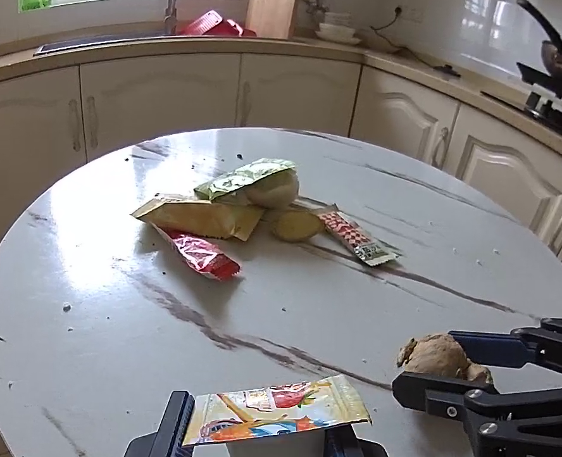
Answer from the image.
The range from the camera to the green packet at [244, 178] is 0.34 m.
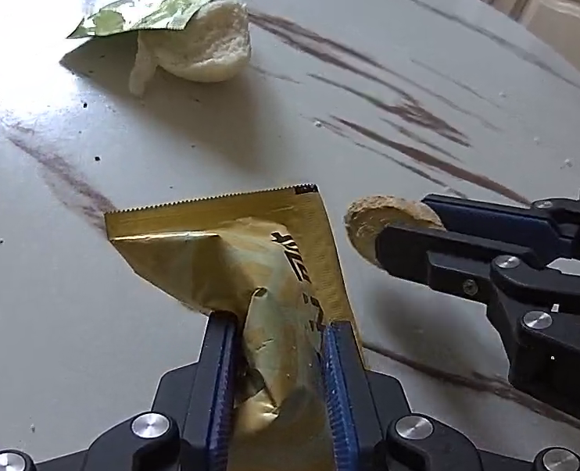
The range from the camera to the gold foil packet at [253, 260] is 0.11 m.
